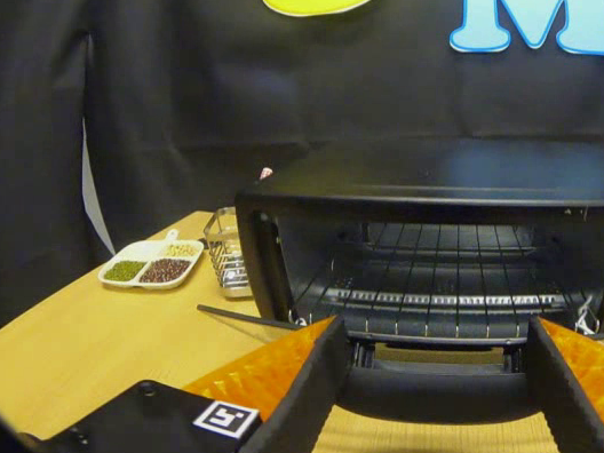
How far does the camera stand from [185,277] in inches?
19.39

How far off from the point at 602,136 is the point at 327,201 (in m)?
0.58

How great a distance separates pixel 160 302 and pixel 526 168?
1.468ft

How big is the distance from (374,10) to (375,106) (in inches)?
7.70

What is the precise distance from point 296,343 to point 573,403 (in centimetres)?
9.5

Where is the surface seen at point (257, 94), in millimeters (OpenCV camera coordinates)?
(-95, -265, 635)

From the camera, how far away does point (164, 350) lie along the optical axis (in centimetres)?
35.7

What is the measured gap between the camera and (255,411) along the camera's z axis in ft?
0.28

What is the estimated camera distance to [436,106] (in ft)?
1.79

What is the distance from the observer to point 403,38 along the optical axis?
0.52 meters

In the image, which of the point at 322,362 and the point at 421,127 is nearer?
the point at 322,362

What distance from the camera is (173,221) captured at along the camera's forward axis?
810mm

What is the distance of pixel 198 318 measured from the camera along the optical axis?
0.41 metres

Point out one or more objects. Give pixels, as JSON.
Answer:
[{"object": "black toaster oven", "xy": [482, 237]}]

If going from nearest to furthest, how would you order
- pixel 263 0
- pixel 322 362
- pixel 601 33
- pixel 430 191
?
pixel 322 362 → pixel 430 191 → pixel 601 33 → pixel 263 0

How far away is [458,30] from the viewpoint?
1.578 ft

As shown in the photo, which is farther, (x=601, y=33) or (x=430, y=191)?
(x=601, y=33)

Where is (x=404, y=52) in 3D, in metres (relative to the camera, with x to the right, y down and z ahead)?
(0.150, -0.328, 0.526)
